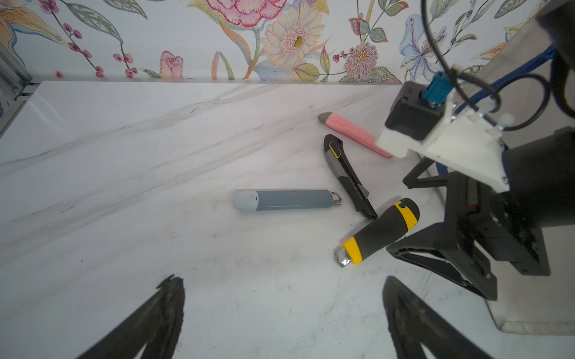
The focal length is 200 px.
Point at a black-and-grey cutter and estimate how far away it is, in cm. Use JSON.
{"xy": [338, 162], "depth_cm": 33.7}
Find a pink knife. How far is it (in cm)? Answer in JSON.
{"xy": [330, 118], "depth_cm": 39.9}
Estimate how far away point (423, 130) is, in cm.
14.1
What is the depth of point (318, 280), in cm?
25.2
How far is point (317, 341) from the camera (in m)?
0.220
